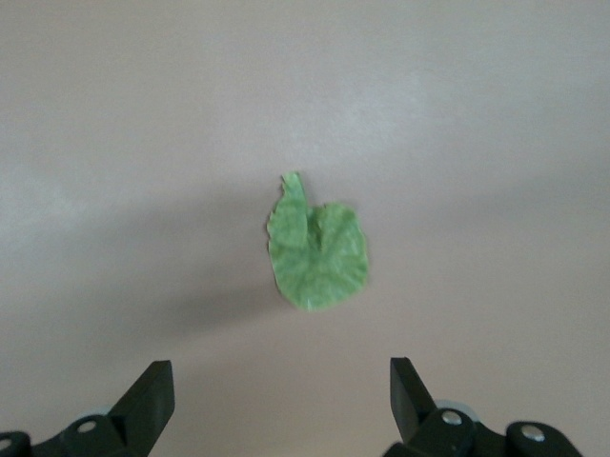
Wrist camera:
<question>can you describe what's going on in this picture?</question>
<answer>a single green leaf lies on a plain, pale greyish surface with soft shadows around it. two black gripper fingers with metal screws poke in from the bottom corners, and they aren't holding anything.</answer>
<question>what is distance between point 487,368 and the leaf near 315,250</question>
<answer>257 mm</answer>
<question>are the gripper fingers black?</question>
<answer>yes, they're black</answer>
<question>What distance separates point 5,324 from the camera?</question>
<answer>406 mm</answer>
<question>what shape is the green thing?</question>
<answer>it's roundish with slightly scalloped edges and a notch at the top.</answer>
